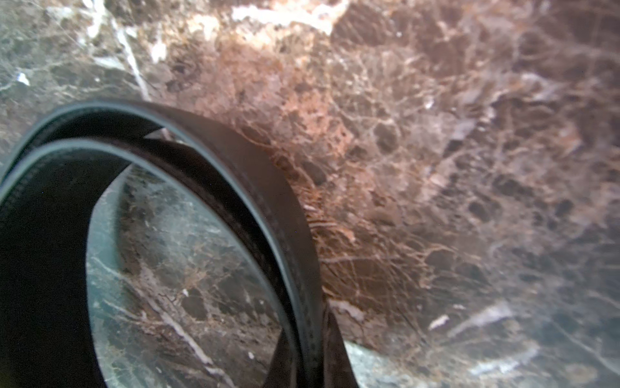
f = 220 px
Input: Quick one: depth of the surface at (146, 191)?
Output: Approximately 113 millimetres.
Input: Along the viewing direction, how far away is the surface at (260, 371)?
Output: Approximately 111 millimetres.
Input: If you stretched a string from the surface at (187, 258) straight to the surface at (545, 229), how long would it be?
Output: Approximately 148 millimetres.
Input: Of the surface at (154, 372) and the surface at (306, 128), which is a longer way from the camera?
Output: The surface at (154, 372).
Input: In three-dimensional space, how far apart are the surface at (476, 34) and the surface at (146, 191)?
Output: Approximately 151 millimetres.
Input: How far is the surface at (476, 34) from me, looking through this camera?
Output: Approximately 69 millimetres.
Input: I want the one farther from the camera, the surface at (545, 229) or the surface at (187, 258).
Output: The surface at (187, 258).
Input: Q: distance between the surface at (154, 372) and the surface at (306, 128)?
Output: Approximately 162 millimetres.
